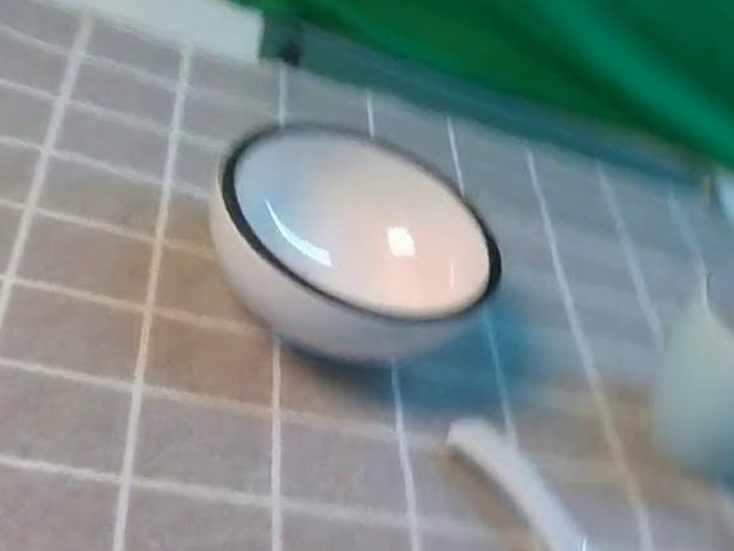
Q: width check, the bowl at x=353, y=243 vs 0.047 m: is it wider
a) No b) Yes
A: b) Yes
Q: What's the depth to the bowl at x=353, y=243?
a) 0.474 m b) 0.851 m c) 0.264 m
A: a) 0.474 m
